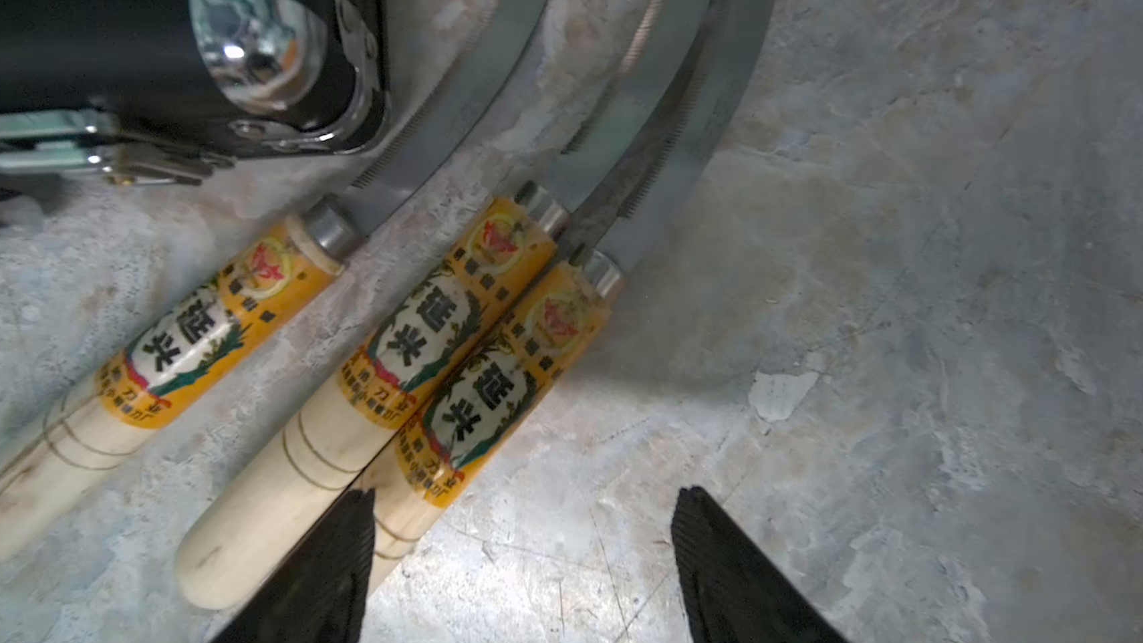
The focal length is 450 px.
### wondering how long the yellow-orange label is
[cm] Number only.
6.3

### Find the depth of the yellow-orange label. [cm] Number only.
11.9

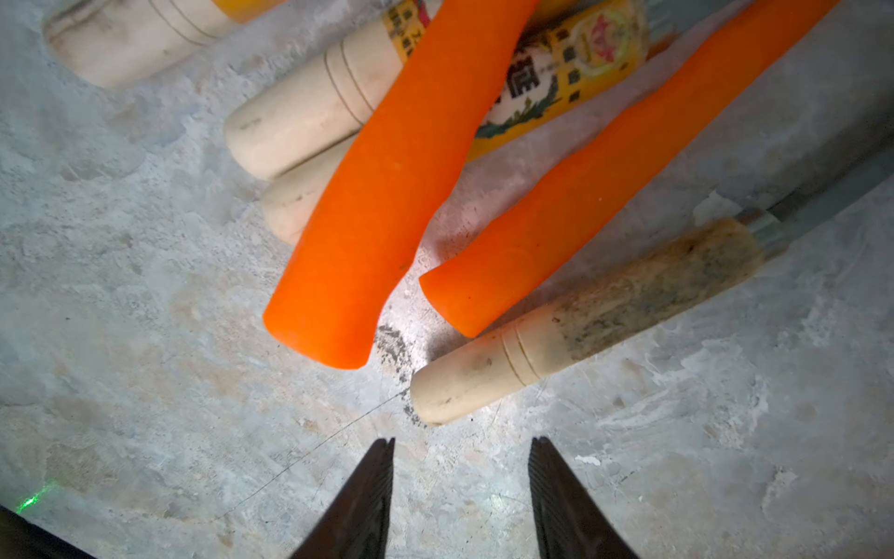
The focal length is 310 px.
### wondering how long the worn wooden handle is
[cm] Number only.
12.4

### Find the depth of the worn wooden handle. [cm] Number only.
10.5

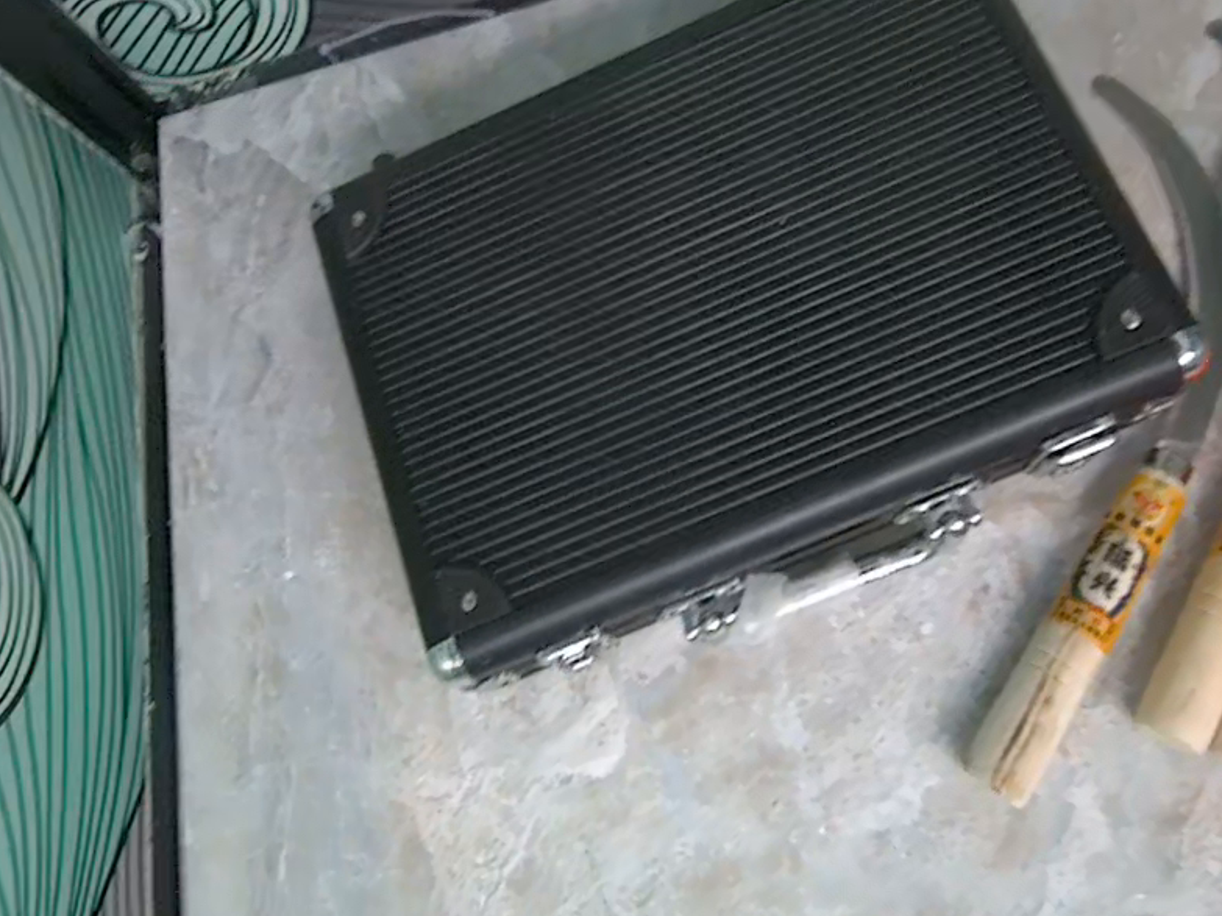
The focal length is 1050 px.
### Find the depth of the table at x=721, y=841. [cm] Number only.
40.6

